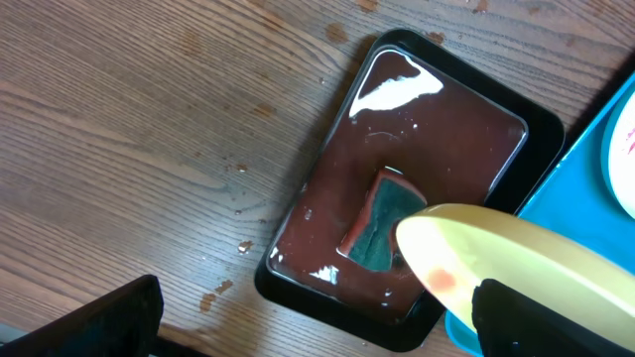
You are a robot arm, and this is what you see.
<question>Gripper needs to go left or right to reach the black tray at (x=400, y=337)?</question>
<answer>right</answer>
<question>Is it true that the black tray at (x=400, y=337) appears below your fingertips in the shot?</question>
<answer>yes</answer>
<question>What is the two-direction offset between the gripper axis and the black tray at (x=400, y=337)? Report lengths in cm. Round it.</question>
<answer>right by 9 centimetres / down by 24 centimetres</answer>
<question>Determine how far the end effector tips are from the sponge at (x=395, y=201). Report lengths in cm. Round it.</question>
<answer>22 centimetres</answer>
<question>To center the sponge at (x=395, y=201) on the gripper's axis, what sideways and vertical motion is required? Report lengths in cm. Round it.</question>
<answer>right by 7 centimetres / down by 8 centimetres</answer>
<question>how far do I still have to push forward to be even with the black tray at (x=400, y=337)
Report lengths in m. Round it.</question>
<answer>0.17 metres</answer>
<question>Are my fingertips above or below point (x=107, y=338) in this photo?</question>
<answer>above</answer>
